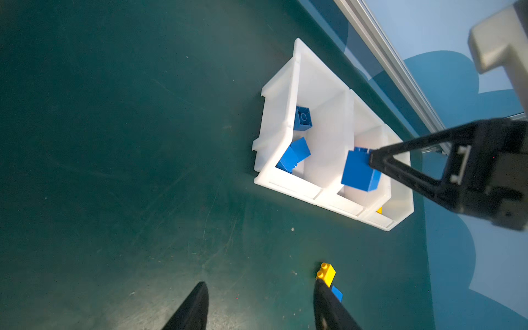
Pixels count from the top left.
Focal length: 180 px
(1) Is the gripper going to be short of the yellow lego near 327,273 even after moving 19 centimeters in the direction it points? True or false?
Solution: False
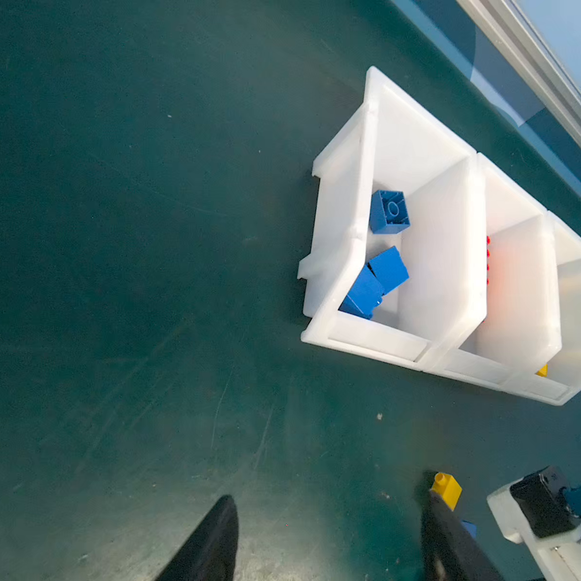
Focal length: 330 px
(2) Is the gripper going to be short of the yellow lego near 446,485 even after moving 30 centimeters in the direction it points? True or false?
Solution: False
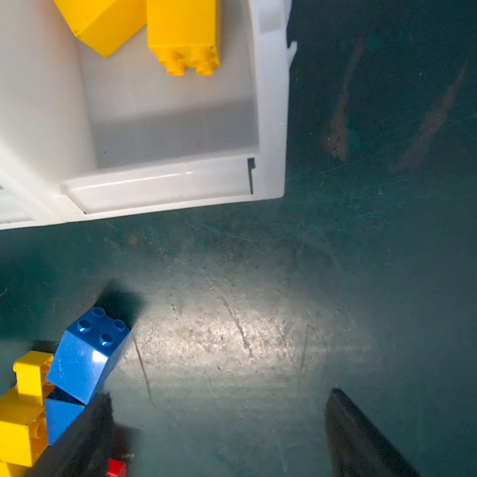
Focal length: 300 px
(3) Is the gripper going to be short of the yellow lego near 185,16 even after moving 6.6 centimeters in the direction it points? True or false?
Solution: True
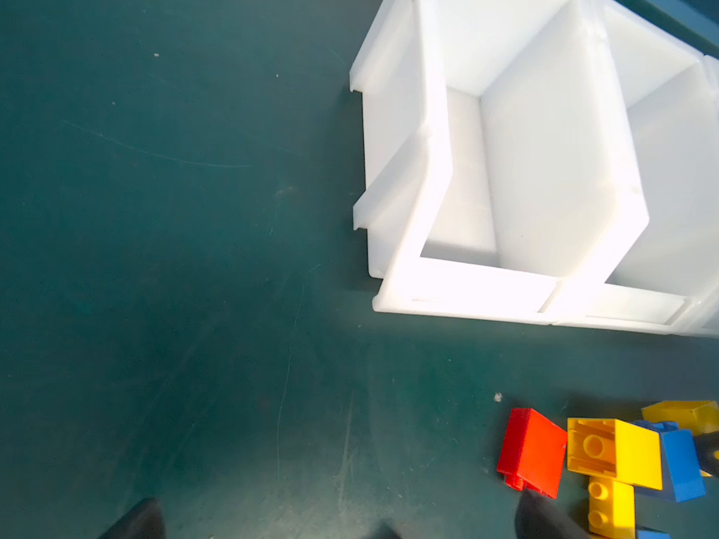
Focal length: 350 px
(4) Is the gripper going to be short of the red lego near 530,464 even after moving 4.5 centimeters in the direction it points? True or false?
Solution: True
